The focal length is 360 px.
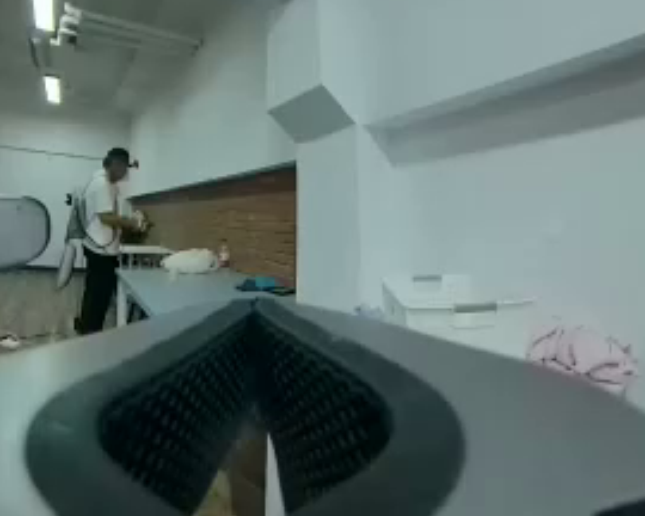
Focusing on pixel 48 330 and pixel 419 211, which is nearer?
pixel 419 211

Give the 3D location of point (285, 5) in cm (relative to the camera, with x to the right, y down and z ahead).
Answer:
(-12.6, -105.7, 127.9)

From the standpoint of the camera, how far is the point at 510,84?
87.1cm

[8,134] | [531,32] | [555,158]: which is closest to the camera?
[531,32]

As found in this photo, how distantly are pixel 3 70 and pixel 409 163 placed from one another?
6.014 metres

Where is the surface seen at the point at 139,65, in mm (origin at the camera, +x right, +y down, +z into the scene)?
(-2151, -2185, 3468)

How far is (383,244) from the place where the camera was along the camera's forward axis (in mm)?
1349

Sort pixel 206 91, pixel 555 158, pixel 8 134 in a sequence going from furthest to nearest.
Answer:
pixel 8 134
pixel 206 91
pixel 555 158

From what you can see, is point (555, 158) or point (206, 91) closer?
point (555, 158)

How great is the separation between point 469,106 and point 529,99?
187mm

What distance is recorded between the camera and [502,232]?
1.066 meters

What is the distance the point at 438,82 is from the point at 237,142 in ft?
4.798

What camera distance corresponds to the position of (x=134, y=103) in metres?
4.690

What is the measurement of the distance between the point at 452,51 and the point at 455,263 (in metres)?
0.660

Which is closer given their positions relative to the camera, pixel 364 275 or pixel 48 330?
pixel 364 275

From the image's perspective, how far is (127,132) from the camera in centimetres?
507.5

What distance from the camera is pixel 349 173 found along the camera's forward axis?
1.299 metres

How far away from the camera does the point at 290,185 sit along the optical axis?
195.4 centimetres

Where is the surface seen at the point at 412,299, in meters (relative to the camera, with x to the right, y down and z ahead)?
(0.224, 0.109, 0.955)

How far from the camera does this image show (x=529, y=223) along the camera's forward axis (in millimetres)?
998

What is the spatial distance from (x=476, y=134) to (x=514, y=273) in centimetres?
42.6

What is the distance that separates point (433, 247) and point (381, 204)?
238 millimetres

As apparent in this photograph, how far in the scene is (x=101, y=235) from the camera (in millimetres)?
2449
